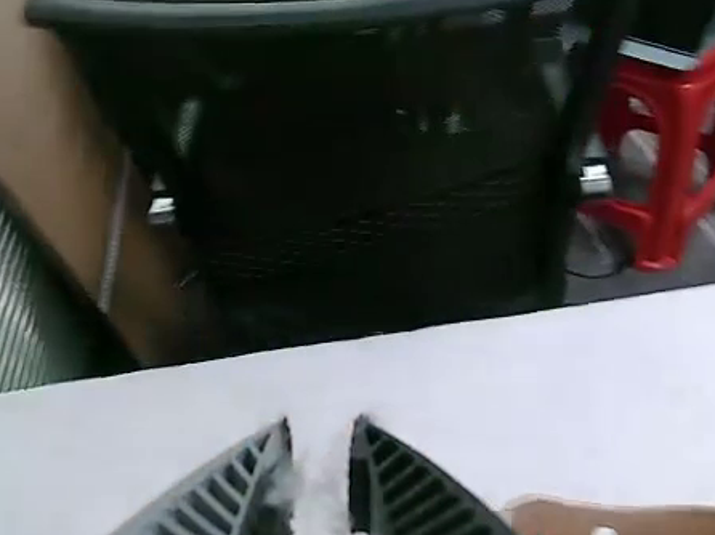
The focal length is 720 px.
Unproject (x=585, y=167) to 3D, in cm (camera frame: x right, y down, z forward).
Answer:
(24.2, -10.6, 78.8)

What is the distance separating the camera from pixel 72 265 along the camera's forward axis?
1162mm

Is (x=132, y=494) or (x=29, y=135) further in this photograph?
(x=29, y=135)

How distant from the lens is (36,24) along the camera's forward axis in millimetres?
530

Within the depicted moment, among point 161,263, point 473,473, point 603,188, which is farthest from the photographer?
point 161,263

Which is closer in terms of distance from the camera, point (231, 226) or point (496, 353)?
point (496, 353)

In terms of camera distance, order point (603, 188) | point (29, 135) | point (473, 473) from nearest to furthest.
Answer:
point (473, 473) → point (603, 188) → point (29, 135)

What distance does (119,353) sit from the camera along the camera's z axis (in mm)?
1259

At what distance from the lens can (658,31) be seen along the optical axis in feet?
4.354

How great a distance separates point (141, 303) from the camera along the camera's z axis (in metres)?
1.321

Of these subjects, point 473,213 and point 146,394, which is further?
point 473,213

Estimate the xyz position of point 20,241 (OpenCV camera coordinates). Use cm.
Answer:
(-51.4, -4.0, 109.4)

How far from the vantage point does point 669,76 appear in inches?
51.47

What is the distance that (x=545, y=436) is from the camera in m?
0.446

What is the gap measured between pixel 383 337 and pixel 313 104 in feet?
0.711

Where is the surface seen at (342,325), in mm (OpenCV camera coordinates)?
(-18, 70, 860)

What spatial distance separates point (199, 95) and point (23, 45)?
2.406 ft

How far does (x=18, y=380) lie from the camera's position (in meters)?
1.047

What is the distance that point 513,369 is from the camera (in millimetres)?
484

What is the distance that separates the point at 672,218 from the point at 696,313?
1.009 metres

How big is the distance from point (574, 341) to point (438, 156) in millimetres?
265

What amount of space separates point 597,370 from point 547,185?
339 millimetres

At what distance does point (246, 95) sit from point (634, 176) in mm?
1240
